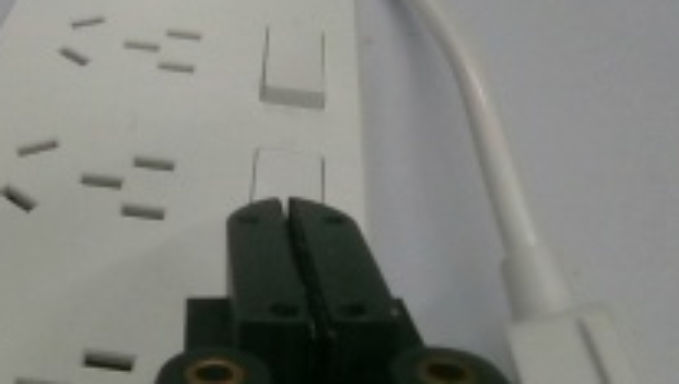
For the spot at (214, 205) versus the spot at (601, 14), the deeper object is the spot at (601, 14).
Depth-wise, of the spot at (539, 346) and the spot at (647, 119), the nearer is the spot at (539, 346).
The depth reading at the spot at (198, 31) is 0.17m.
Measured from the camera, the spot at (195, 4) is 0.18m away.
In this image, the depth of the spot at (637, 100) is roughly 0.23m.
